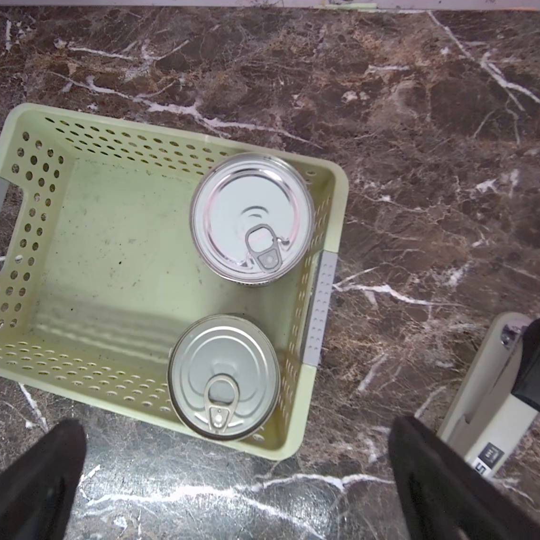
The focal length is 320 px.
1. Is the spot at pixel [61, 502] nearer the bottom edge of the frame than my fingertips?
Yes.
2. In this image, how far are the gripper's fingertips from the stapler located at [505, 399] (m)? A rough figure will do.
0.27 metres.
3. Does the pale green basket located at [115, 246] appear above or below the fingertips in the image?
Above.
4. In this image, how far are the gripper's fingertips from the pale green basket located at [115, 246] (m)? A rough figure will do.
0.28 metres.
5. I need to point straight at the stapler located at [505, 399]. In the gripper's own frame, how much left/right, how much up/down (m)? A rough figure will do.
Right 0.21 metres and down 0.12 metres.
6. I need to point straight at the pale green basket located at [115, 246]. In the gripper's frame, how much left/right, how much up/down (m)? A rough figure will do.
Left 0.13 metres and down 0.06 metres.
